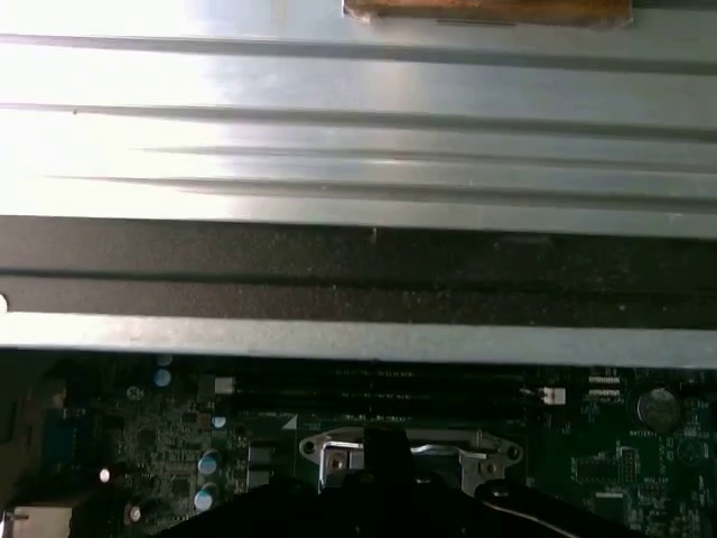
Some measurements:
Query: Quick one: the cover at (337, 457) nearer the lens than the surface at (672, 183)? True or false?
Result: True.
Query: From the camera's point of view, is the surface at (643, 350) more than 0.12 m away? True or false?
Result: False.
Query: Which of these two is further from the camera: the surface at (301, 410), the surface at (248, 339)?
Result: The surface at (301, 410).
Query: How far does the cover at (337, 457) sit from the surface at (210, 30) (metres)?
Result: 0.234 m.
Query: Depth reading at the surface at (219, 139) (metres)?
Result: 0.240 m.
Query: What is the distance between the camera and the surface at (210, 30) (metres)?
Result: 0.244 m.
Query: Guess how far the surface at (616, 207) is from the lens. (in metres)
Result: 0.242 m.
